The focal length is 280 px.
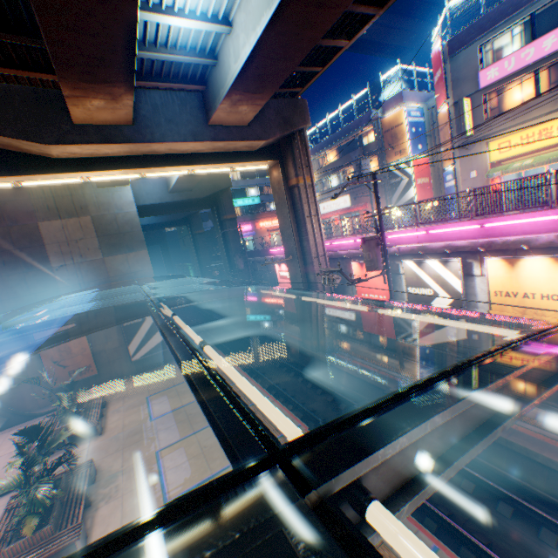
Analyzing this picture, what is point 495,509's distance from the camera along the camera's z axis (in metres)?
8.36

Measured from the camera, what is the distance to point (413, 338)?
14078 millimetres

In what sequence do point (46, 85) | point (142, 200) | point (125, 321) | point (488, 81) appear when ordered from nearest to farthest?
point (125, 321) < point (46, 85) < point (488, 81) < point (142, 200)

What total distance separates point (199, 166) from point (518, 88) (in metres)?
20.3

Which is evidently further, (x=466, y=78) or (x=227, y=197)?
(x=227, y=197)

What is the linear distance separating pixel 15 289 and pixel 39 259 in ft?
7.55

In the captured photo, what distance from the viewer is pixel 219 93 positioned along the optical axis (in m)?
11.6

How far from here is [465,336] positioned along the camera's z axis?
11.8 meters

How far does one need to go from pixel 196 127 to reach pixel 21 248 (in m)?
14.6

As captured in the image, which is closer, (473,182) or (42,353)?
(42,353)

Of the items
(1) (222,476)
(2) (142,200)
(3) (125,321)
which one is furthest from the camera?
(2) (142,200)

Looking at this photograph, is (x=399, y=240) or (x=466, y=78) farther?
(x=466, y=78)

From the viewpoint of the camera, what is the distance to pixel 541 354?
1.93 metres

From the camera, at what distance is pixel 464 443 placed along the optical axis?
1.55 meters

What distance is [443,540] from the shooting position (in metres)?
7.87

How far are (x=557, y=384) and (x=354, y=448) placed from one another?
77.1 inches

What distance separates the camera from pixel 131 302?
7.00m

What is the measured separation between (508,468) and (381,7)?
16.8 metres

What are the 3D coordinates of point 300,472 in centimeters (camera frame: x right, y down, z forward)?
(8, 76, 109)

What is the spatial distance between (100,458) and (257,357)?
40.4 feet

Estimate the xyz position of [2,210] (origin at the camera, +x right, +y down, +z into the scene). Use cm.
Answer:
(-1738, -430, 1752)

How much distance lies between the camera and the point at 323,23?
27.3 feet

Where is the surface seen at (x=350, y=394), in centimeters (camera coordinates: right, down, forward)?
(401, 652, 1573)
